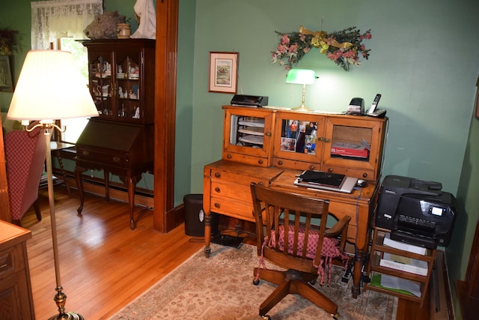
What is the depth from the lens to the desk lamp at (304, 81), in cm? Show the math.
Edges: (301, 68), (301, 111)
True size across the view ≈ 33.4 cm
Size in pixels = 111 - 68 = 43 px
Focal length ≈ 360 px
Distance from the camera = focal length × true size / size in pixels = 360 × 33.4 / 43 = 279.6 cm
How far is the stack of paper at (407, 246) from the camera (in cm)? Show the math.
Edges: (383, 239), (427, 253)
True size across the view ≈ 32.2 cm
Size in pixels = √((427 - 383)² + (253 - 239)²) = 46 px
Distance from the camera = focal length × true size / size in pixels = 360 × 32.2 / 46 = 252.0 cm
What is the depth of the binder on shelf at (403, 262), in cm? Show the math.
Edges: (380, 258), (428, 269)
True size across the view ≈ 34.6 cm
Size in pixels = √((428 - 380)² + (269 - 258)²) = 49 px
Distance from the camera = focal length × true size / size in pixels = 360 × 34.6 / 49 = 254.2 cm
